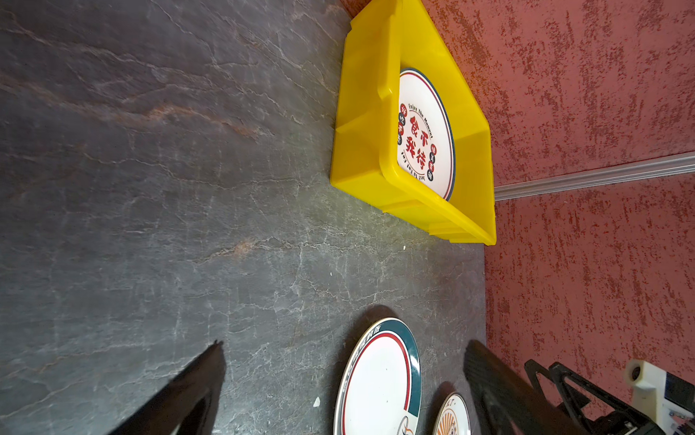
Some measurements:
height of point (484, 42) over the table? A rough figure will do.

5 inches

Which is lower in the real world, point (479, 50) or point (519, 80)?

point (479, 50)

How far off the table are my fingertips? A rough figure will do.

6 inches

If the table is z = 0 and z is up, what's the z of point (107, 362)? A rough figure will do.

0 inches

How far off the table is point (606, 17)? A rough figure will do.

11 inches

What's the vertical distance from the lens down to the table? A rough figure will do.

8 inches

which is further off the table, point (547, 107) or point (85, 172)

point (547, 107)

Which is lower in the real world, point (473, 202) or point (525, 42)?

point (473, 202)

